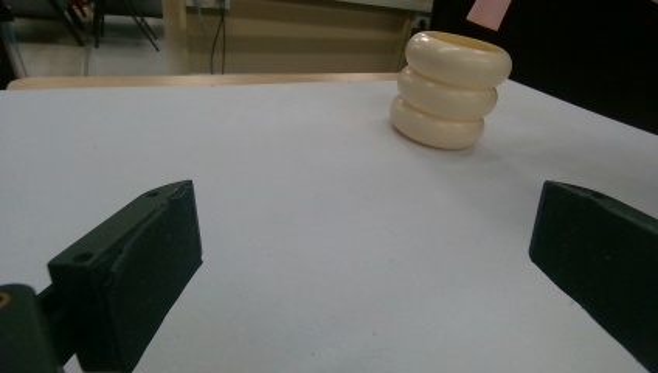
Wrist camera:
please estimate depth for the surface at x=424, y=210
Approximately 25.5 cm.

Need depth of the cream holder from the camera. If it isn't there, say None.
Maybe 31.7 cm.

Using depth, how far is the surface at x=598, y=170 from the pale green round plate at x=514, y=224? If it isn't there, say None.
None

